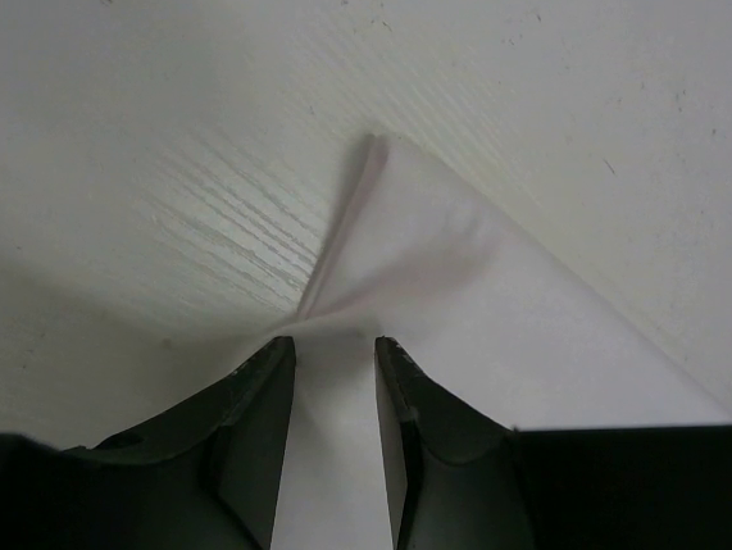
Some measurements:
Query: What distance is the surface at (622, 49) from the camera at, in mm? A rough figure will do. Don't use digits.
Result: two hundred thirty-one millimetres
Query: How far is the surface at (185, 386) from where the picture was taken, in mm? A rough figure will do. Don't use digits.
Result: one hundred thirty-nine millimetres
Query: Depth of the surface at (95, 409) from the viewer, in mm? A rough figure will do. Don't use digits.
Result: one hundred twenty-six millimetres
